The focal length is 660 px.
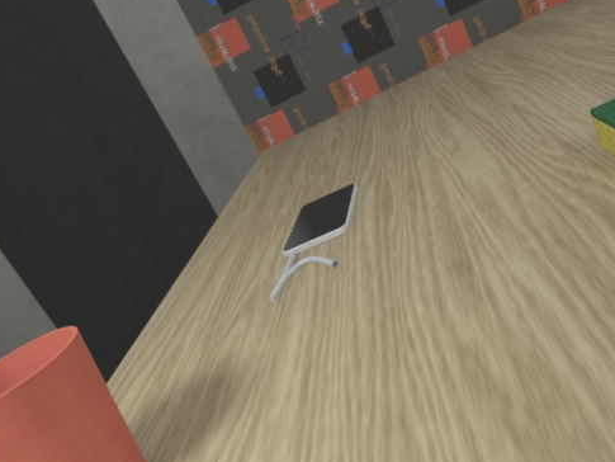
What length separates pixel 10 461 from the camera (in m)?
0.36

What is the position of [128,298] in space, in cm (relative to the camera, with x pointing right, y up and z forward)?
(-49.9, -19.1, 185.5)

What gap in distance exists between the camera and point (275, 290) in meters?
0.60

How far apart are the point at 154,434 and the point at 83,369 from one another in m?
0.10

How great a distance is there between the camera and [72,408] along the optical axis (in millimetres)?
371

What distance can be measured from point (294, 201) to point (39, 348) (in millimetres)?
530

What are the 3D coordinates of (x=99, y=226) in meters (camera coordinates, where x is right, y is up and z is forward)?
(-0.555, 0.009, 1.790)

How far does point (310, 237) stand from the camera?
69.3cm

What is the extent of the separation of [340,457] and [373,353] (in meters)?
0.10

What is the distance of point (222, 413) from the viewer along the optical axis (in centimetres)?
44.3

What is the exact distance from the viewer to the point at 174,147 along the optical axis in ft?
7.62

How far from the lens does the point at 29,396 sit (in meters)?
0.35

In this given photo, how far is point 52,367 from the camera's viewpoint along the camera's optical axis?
36.5 centimetres

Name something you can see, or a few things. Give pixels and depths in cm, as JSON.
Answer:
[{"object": "cup", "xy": [52, 430], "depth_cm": 36.4}, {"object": "phone", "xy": [322, 220], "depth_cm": 73.2}]

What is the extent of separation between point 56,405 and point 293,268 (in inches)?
12.07
